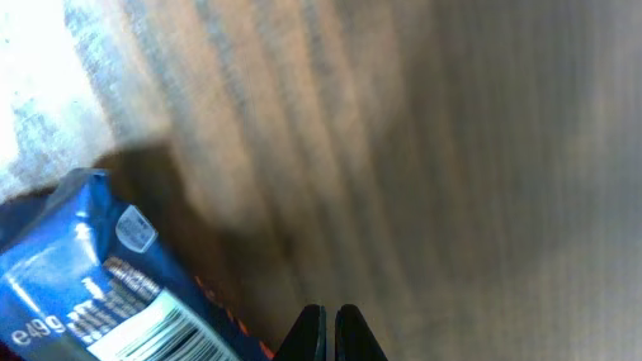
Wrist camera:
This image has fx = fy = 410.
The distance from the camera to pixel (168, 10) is 8.1 cm.
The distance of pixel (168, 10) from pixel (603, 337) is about 18.4 cm.
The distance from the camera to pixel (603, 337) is 15.6 cm.
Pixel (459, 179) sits 11.2 cm from the camera.
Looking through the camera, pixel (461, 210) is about 11.6 cm away.
